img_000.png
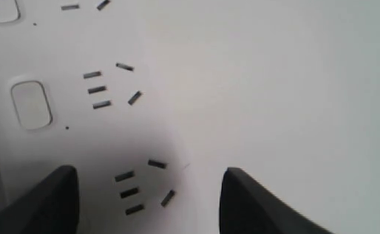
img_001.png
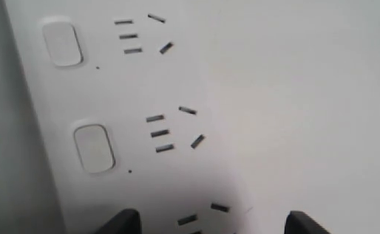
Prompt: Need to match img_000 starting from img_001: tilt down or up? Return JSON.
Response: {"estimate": "down"}

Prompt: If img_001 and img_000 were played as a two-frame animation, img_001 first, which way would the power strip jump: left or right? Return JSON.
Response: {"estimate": "left"}

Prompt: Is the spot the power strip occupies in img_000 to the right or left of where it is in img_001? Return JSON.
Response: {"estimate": "left"}

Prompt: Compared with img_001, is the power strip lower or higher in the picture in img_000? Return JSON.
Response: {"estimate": "higher"}

